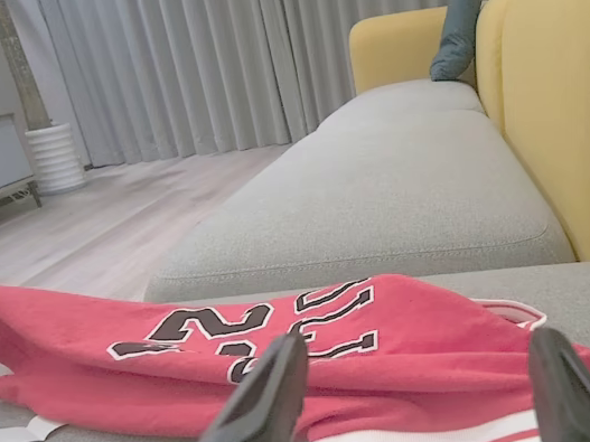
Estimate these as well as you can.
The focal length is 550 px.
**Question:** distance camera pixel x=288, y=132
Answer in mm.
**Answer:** ~4045 mm

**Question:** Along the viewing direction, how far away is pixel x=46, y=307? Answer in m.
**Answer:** ~0.390 m

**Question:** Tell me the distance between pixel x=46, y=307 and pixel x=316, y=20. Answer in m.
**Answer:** ~3.681 m

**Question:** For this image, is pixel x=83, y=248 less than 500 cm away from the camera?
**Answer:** Yes

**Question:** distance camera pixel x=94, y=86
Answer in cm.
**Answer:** ~428.0 cm

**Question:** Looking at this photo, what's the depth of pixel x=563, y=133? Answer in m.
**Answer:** ~0.708 m

